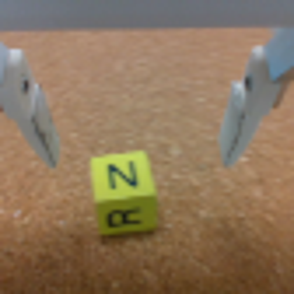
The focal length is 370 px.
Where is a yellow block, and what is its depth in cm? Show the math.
Position in the image: (124, 190)
Endpoints: (120, 154), (129, 230)
Apparent size = sqrt((129 - 120)**2 + (230 - 154)**2) = 77 px
Actual size ~ 4.6 cm
Depth = focal length * actual size / apparent size = 370 * 4.6 / 77 = 22.1 cm
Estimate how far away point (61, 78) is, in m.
0.34
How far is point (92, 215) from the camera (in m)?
0.23
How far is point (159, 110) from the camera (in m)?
0.31
